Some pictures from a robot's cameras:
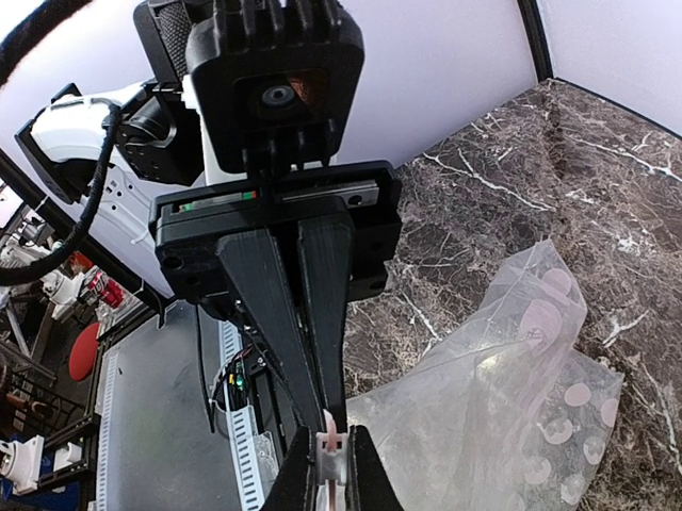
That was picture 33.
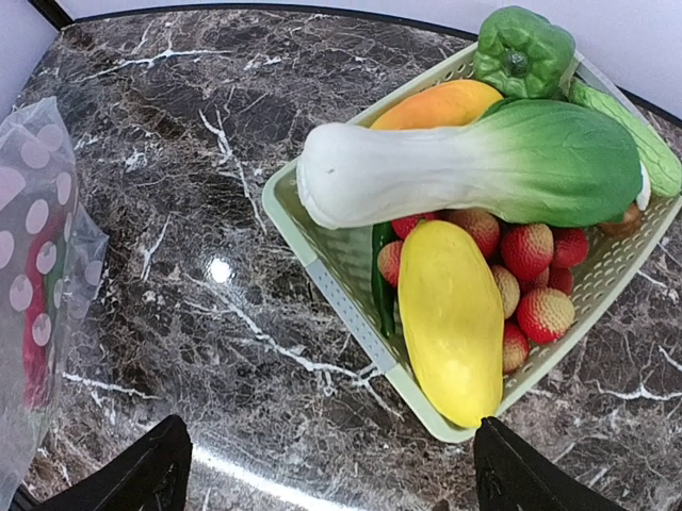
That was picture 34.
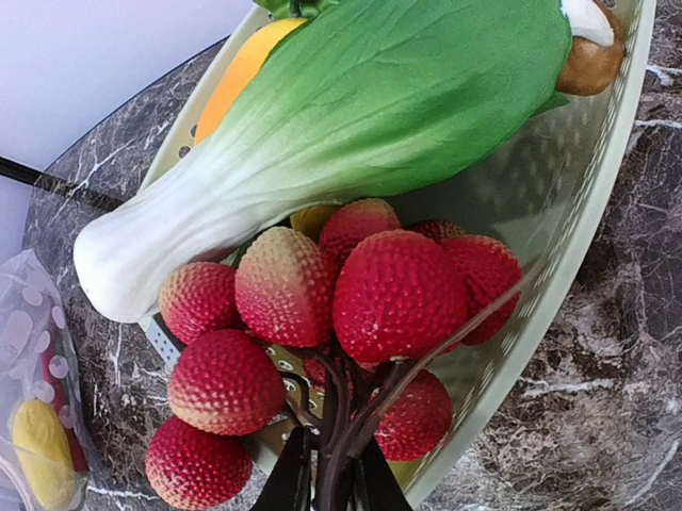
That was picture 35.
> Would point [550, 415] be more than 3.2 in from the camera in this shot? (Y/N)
Y
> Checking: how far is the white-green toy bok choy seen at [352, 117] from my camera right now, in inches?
5 in or so.
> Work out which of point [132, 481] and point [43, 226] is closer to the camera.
Point [132, 481], I think.
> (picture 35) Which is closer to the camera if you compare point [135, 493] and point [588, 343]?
I'd say point [588, 343].
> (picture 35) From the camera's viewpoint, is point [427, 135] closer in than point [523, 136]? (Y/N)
Y
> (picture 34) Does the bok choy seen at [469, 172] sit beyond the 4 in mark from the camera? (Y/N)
Y
